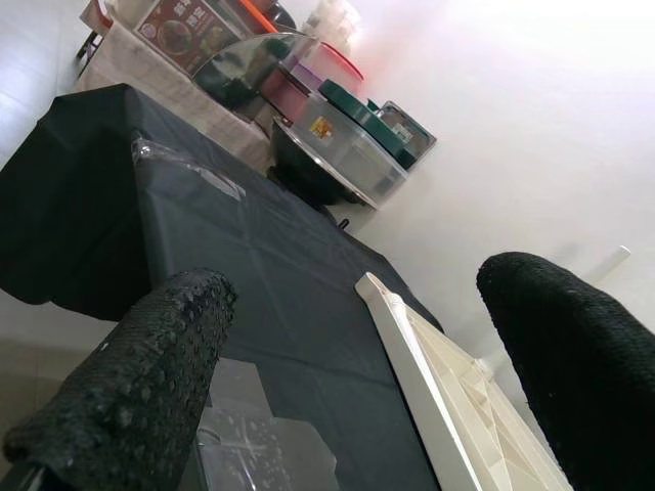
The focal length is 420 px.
The real-world distance between the point at 74,96 and the point at 412,476 is approximately 77.4 centimetres.
The range from the camera to the point at 89,76 is 104.9 centimetres.
In camera coordinates, the point at 74,96 has a depth of 70.8 centimetres.
Ranking the point at 177,38 and the point at 567,394 by depth, the farther comes out as the point at 177,38.
